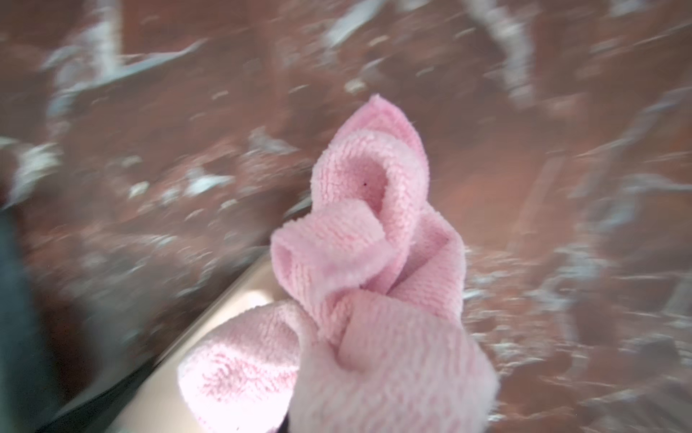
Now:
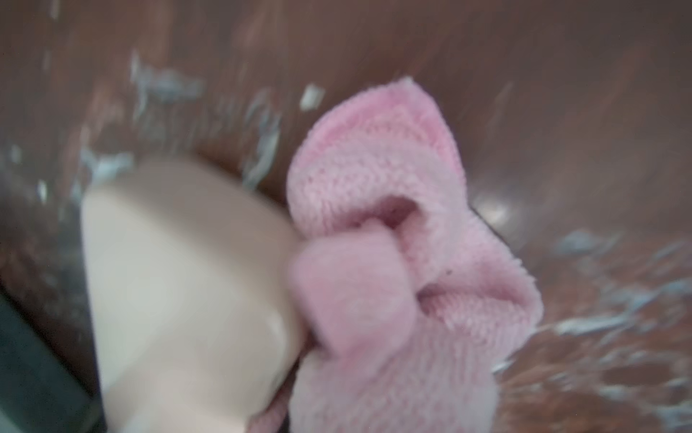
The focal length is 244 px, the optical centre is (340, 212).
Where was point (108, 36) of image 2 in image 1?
[246, 116]
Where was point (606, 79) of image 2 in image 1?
[467, 185]
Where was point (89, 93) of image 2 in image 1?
[216, 139]
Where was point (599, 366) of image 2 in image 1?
[470, 321]
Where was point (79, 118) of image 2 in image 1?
[200, 150]
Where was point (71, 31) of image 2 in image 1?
[222, 107]
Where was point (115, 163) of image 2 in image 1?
[213, 180]
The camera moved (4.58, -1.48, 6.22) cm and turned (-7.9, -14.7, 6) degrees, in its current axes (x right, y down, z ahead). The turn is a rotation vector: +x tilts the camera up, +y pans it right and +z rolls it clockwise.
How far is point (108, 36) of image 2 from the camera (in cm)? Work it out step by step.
In image 1: (246, 116)
Lens distortion: small, but non-square pixels can throw off triangulation
Estimated depth ≈ 7.2 cm
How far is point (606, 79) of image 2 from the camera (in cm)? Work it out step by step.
In image 1: (467, 185)
Lens distortion: small, but non-square pixels can throw off triangulation
Estimated depth ≈ 5.5 cm
